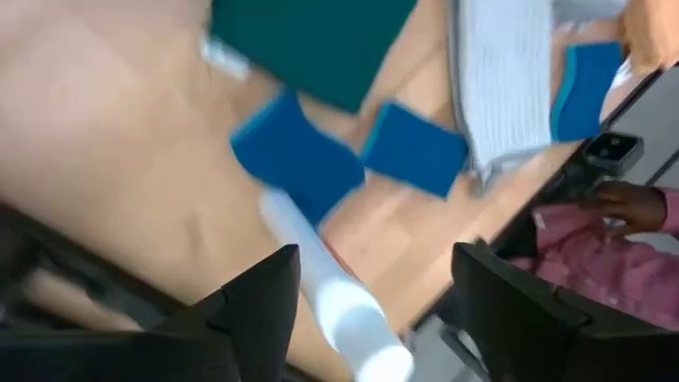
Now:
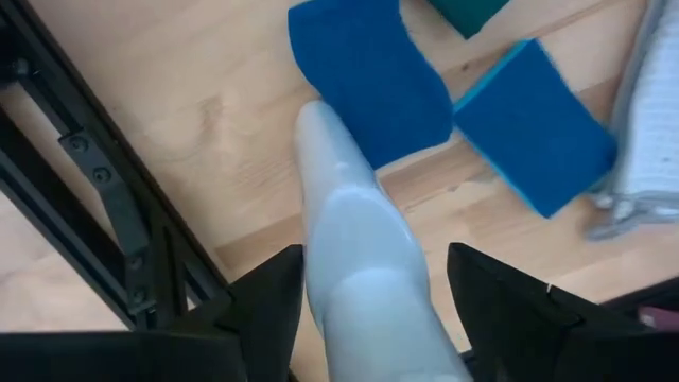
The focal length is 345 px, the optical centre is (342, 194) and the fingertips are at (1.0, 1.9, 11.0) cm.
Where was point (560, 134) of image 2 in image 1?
[431, 147]
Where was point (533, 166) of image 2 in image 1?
[423, 172]
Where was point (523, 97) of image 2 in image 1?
[400, 135]
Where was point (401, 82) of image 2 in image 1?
[321, 157]
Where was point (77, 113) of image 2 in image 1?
[88, 270]
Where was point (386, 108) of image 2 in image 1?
[318, 177]
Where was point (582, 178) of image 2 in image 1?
[454, 167]
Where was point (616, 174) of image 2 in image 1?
[472, 157]
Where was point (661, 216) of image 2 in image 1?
[506, 169]
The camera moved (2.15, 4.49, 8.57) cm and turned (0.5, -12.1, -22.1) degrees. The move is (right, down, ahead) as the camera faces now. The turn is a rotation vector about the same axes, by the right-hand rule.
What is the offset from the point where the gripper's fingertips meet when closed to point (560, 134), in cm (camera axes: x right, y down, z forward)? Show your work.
In image 1: (431, 147)
Lens distortion: small
Corrected for the turn = (431, 147) rotated by (-0.5, 12.1, 22.1) degrees = (525, 201)
Parallax in y = 201 - 134 = 67 px
Pixels from centre = 201 - 194 = 7 px
Depth = (focal length * move down - pixels from centre * move ahead) / parallax = (345 * 4.49 - 7 * 8.57) / 67 = (1549.05 - 59.99) / 67 = 1489.06 / 67 = 22.2 cm
Right of the camera ≈ 14.2 cm
Down from the camera ≈ -3.9 cm
Offset = (right, down, depth) - fingertips = (14.2, -3.9, 22.2) - (1.0, 1.9, 11.0) = (13.2, -5.8, 11.2) cm
Between the fingers? no
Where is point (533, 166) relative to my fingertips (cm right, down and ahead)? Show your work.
In image 1: (423, 172)
Lens distortion: small
Corrected for the turn = (423, 172) rotated by (-0.5, 12.1, 22.1) degrees = (505, 223)
Parallax in y = 223 - 166 = 57 px
Pixels from centre = 223 - 194 = 29 px
Depth = (focal length * move down - pixels from centre * move ahead) / parallax = (345 * 4.49 - 29 * 8.57) / 57 = (1549.05 - 248.53) / 57 = 1300.52 / 57 = 22.8 cm
Right of the camera = (x - centre x) * depth / focal length = (533 - 342) * 22.8 / 345 = 12.6 cm
Down from the camera = (y - centre y) * depth / focal length = (166 - 194) * 22.8 / 345 = -1.9 cm
Offset = (right, down, depth) - fingertips = (12.6, -1.9, 22.8) - (1.0, 1.9, 11.0) = (11.6, -3.8, 11.8) cm
Between the fingers? no
